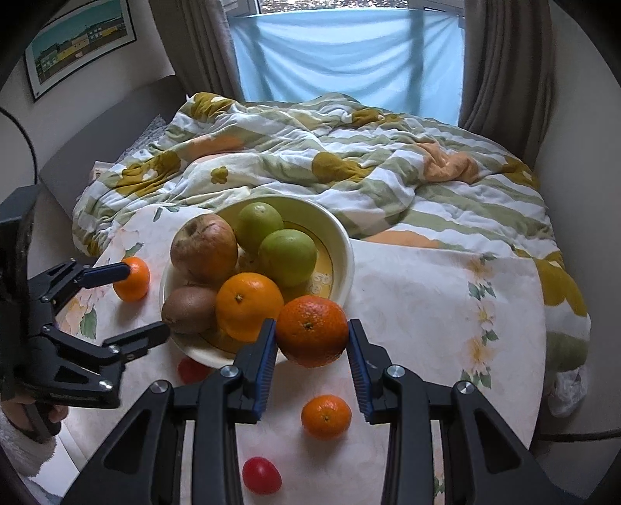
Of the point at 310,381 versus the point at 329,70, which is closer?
the point at 310,381

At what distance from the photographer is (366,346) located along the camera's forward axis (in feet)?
0.294

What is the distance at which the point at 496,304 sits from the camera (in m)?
0.194

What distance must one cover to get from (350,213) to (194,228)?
328 millimetres

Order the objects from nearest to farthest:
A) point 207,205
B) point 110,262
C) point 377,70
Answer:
point 110,262 < point 207,205 < point 377,70

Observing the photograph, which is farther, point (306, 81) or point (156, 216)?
point (306, 81)

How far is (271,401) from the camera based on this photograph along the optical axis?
176mm

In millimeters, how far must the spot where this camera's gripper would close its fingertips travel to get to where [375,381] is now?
62

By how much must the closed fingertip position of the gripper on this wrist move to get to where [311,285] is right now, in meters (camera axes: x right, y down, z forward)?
(0.000, -0.017, 0.102)

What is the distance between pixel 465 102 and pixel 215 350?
136.3cm

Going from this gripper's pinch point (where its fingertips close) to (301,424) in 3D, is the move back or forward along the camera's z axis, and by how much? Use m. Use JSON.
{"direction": "forward", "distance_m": 0.021}

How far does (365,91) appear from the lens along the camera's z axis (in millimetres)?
1048

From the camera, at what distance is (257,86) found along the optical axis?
1199 mm

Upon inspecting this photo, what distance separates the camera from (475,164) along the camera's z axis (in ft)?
1.886

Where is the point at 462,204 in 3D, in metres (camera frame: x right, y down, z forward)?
(0.415, -0.168, 0.543)

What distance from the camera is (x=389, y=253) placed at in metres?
0.263

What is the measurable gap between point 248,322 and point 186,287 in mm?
69

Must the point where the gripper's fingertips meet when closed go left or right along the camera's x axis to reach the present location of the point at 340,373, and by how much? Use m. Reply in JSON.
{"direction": "right", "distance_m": 0.024}

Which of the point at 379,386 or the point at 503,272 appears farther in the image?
the point at 503,272

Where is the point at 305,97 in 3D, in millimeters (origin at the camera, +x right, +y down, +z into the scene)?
(-33, -1022, 1192)

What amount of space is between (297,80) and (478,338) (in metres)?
1.522

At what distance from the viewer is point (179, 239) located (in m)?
0.208

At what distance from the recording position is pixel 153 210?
363mm

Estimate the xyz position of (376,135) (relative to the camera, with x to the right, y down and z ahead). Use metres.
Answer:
(0.243, -0.479, 0.765)

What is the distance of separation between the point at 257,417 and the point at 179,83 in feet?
6.083

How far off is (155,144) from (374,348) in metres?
1.232

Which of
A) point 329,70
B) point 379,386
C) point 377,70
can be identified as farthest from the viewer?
point 329,70
